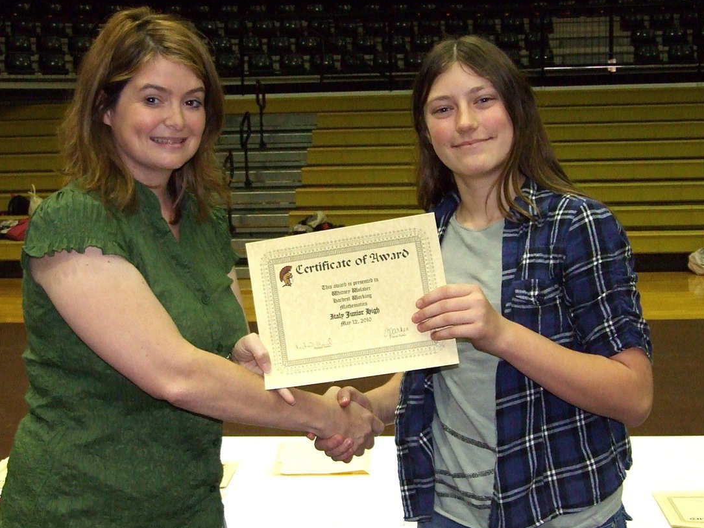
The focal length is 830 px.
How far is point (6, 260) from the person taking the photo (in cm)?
941

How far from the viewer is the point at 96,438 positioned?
1406mm

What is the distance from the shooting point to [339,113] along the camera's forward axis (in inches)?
459

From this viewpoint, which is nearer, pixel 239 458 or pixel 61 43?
pixel 239 458

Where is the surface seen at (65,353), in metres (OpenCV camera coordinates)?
(-0.49, 0.15, 1.41)

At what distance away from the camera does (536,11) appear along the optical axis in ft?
38.3

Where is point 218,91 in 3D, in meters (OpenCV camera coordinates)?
(-0.27, -0.34, 1.66)

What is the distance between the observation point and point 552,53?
11.9 meters

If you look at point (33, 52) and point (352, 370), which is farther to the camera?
point (33, 52)

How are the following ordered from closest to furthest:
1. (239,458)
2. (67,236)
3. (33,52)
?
(67,236) < (239,458) < (33,52)

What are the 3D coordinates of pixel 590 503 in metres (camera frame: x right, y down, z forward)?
(0.40, 0.40, 1.38)

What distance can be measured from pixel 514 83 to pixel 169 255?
70cm

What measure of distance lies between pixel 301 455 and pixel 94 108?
1090mm

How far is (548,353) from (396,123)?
10.2 m

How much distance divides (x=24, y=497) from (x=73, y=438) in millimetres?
144

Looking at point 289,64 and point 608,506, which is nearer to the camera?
point 608,506

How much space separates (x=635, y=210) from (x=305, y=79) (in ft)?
17.0

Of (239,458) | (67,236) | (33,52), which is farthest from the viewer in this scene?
(33,52)

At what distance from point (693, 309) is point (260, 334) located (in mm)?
6151

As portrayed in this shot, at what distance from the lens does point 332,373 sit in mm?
1454

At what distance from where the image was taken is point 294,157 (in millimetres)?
11240

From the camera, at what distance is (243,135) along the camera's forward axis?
11561 mm

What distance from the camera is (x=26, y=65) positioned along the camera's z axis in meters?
11.7
